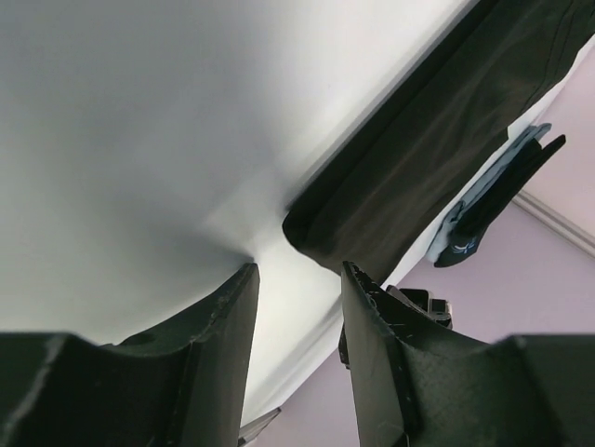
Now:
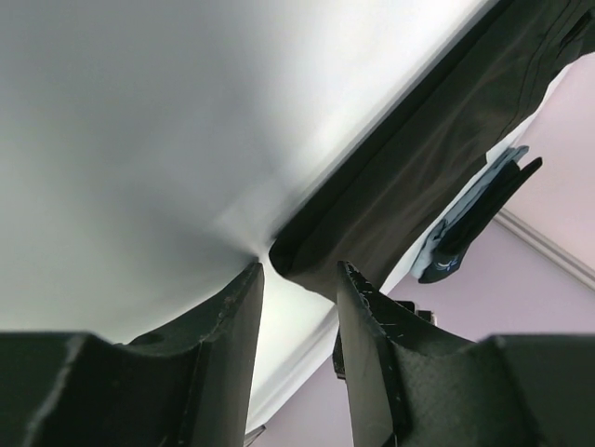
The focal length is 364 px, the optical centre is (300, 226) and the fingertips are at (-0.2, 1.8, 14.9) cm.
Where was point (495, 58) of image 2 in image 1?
[521, 17]
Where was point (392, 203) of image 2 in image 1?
[410, 175]
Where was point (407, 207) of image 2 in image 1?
[425, 181]
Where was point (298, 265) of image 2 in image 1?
[312, 238]
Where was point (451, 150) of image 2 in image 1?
[472, 121]
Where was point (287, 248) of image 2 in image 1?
[300, 221]
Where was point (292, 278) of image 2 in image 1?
[306, 252]
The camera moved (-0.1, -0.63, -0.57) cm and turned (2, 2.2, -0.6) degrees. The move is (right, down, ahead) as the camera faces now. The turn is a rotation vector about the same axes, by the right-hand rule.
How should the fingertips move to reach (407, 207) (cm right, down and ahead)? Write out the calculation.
Same point in image 1: (425, 181)
Lens distortion: small
With the camera's turn undone = (425, 181) rotated by (-2, -2.2, 0.6) degrees = (410, 196)
Parallax in y = 196 - 207 = -11 px
Pixels from centre = 196 - 226 = -30 px
Depth = (focal length · move down - pixels from centre · move ahead) / parallax = (364 · (-0.63) - (-30) · (-0.57)) / (-11) = (-229.32 - 17.1) / (-11) = -246.42 / (-11) = 22.4 cm
Right of the camera = (x - centre x) · depth / focal length = (407 - 300) · 22.4 / 364 = 6.6 cm
Down from the camera = (y - centre y) · depth / focal length = (207 - 226) · 22.4 / 364 = -1.2 cm
Offset = (right, down, depth) - fingertips = (6.6, -1.2, 22.4) - (-0.2, 1.8, 14.9) = (6.8, -3.0, 7.5) cm
If I closed now, would that point be between the fingertips? no
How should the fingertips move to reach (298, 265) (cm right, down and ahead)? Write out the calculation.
Same point in image 1: (312, 238)
Lens distortion: small
With the camera's turn undone = (312, 238) rotated by (-2, -2.2, 0.6) degrees = (298, 251)
Parallax in y = 251 - 265 = -14 px
Pixels from centre = 251 - 226 = 25 px
Depth = (focal length · move down - pixels from centre · move ahead) / parallax = (364 · (-0.63) - 25 · (-0.57)) / (-14) = (-229.32 - (-14.25)) / (-14) = -215.07 / (-14) = 15.4 cm
Right of the camera = (x - centre x) · depth / focal length = (298 - 300) · 15.4 / 364 = -0.1 cm
Down from the camera = (y - centre y) · depth / focal length = (265 - 226) · 15.4 / 364 = 1.7 cm
Offset = (right, down, depth) - fingertips = (-0.1, 1.7, 15.4) - (-0.2, 1.8, 14.9) = (0.1, -0.1, 0.5) cm
If I closed now, would that point be between the fingertips? yes
